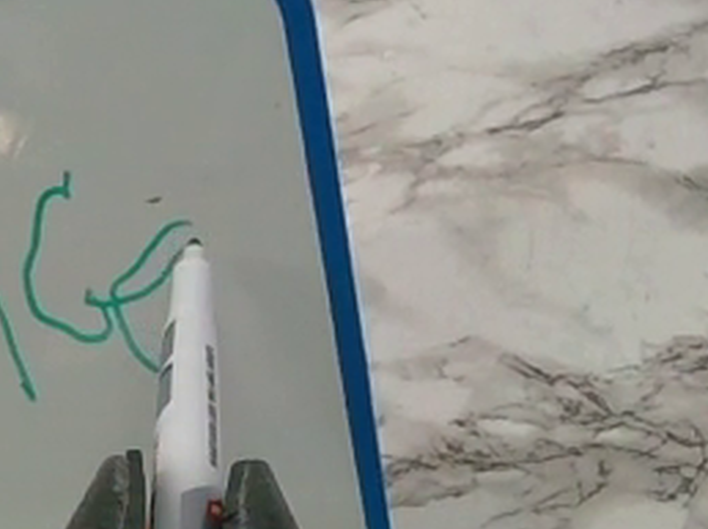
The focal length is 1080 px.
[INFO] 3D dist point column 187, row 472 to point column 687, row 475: 25.2cm
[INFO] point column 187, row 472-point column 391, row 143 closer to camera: point column 187, row 472
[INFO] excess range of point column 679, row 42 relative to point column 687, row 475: 11.4cm
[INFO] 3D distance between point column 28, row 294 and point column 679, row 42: 32.3cm
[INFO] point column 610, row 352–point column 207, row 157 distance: 20.6cm
